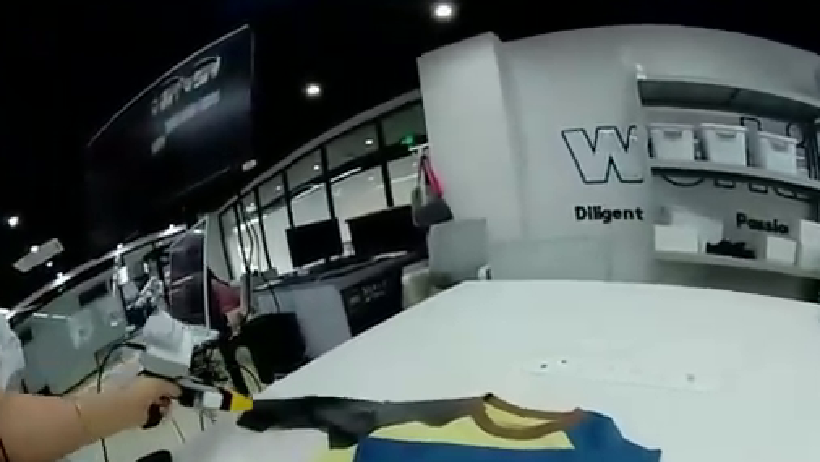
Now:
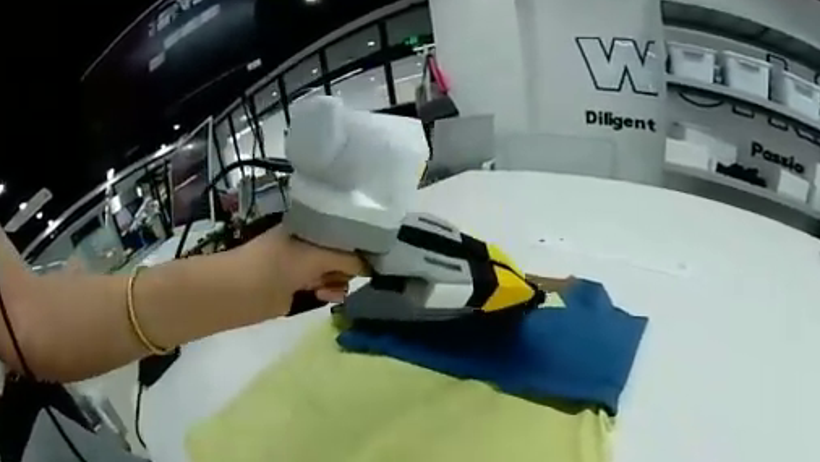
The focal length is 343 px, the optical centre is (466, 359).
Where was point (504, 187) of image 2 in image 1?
[501, 301]
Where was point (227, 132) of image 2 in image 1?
[232, 221]
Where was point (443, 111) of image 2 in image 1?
[438, 215]
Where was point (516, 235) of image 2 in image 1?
[516, 362]
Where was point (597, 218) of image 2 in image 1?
[597, 331]
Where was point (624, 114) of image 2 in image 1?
[612, 206]
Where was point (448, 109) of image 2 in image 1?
[442, 213]
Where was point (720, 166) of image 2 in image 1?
[709, 245]
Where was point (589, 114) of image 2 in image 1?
[578, 210]
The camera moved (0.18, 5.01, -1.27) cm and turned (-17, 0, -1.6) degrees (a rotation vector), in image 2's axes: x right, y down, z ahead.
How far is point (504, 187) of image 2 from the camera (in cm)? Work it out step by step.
Match in image 1: (501, 301)
Lens distortion: too large to triangulate
Depth ≈ 83.7 cm
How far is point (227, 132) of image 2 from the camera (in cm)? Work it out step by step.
Match in image 1: (232, 221)
Lens distortion: too large to triangulate
Depth ≈ 397.4 cm
